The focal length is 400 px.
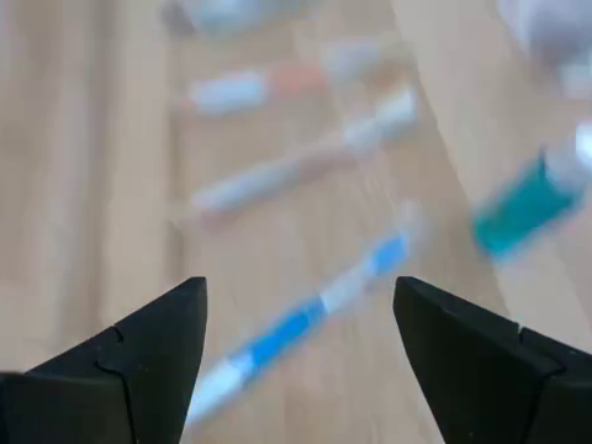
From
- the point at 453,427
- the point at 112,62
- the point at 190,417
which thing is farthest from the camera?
the point at 112,62

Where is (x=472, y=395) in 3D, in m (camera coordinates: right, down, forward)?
(0.032, 0.032, 0.076)

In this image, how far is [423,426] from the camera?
21.1 cm

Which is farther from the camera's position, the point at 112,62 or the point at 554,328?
the point at 112,62

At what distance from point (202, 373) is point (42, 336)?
89 mm

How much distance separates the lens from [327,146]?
286 millimetres

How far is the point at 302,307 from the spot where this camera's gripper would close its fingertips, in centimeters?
12.4

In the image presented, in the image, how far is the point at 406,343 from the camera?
10.1 centimetres

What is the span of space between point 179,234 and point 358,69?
0.197 m

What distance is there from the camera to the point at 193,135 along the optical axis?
27.5cm

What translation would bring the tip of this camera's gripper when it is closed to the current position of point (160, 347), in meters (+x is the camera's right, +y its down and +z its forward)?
(-0.025, 0.003, -0.041)

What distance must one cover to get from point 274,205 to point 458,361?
0.614 ft

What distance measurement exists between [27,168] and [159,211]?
0.308 ft

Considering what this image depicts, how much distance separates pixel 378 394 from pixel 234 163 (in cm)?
16.6

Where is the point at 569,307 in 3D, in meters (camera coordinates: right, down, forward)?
(0.165, 0.052, 0.255)

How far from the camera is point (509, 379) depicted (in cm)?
6.7

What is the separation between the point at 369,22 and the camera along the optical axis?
35.3 cm

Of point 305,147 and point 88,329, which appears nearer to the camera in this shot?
point 88,329

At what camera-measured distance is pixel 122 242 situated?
0.762 ft

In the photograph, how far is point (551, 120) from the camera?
327 mm

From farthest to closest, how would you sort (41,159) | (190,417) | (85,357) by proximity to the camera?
(41,159), (190,417), (85,357)

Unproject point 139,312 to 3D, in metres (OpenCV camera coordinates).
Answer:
(-0.032, 0.018, 0.078)

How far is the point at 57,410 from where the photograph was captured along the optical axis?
40 mm

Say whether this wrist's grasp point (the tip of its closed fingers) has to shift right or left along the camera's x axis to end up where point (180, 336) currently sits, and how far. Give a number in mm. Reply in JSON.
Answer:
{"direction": "left", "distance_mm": 25}

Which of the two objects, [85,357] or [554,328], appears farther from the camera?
[554,328]

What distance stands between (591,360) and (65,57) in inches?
13.86

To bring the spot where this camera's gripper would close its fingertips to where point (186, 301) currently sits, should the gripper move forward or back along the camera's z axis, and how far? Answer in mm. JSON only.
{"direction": "back", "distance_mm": 24}
